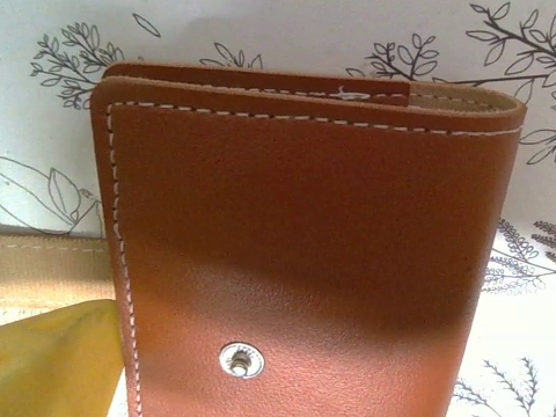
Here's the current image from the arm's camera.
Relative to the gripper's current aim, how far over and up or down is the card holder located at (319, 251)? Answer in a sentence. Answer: The offset is 0.6 cm left and 2.1 cm up.
